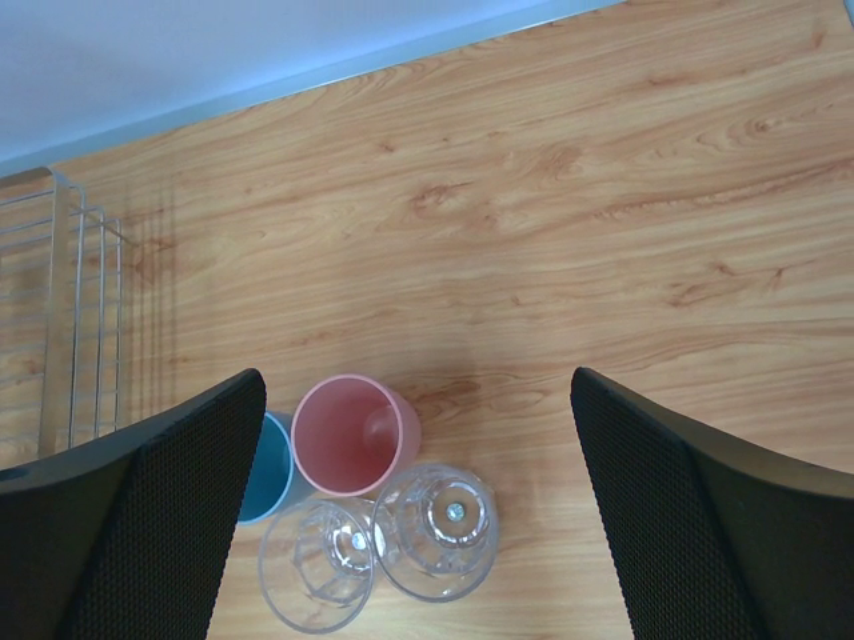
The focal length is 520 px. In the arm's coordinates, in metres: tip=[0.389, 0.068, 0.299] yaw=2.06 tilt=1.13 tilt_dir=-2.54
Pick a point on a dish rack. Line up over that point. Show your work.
Dish rack: pixel (60, 243)
Where the gripper would land: (507, 427)
Gap right in the image ≈ -0.351 m
Gap up in the image ≈ 0.149 m
Image right, in the arm's axes = (cos(yaw), sin(yaw)) = (cos(2.06), sin(2.06)) = (-0.470, 0.883)
Image up, in the arm's axes = (-sin(yaw), cos(yaw)) = (-0.883, -0.470)
Move = gap right * image right + gap up * image up = -0.351 * (-0.470, 0.883) + 0.149 * (-0.883, -0.470) = (0.033, -0.380) m
Target = tip + move = (0.389, 0.068) + (0.033, -0.380) = (0.422, -0.312) m
Distance to move = sqrt(0.033^2 + (-0.380)^2) = 0.381 m
Lined up already (within 0.02 m)? 0.381 >= 0.02, so no
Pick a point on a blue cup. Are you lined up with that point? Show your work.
Blue cup: pixel (288, 486)
Where the gripper would land: (507, 427)
Gap right in the image ≈ -0.133 m
Gap up in the image ≈ -0.039 m
Image right, in the arm's axes = (cos(yaw), sin(yaw)) = (cos(2.06), sin(2.06)) = (-0.470, 0.883)
Image up, in the arm's axes = (-sin(yaw), cos(yaw)) = (-0.883, -0.470)
Move = gap right * image right + gap up * image up = -0.133 * (-0.470, 0.883) + (-0.039) * (-0.883, -0.470) = (0.097, -0.099) m
Target = tip + move = (0.389, 0.068) + (0.097, -0.099) = (0.486, -0.031) m
Distance to move = sqrt(0.097^2 + (-0.099)^2) = 0.139 m
Lined up (within 0.02 m)? 0.139 >= 0.02, so no
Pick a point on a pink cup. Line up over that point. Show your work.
Pink cup: pixel (354, 432)
Where the gripper would land: (507, 427)
Gap right in the image ≈ -0.122 m
Gap up in the image ≈ -0.003 m
Image right, in the arm's axes = (cos(yaw), sin(yaw)) = (cos(2.06), sin(2.06)) = (-0.470, 0.883)
Image up, in the arm's axes = (-sin(yaw), cos(yaw)) = (-0.883, -0.470)
Move = gap right * image right + gap up * image up = -0.122 * (-0.470, 0.883) + (-0.003) * (-0.883, -0.470) = (0.060, -0.106) m
Target = tip + move = (0.389, 0.068) + (0.060, -0.106) = (0.449, -0.038) m
Distance to move = sqrt(0.060^2 + (-0.106)^2) = 0.122 m
Lined up already (within 0.02 m)? 0.122 >= 0.02, so no
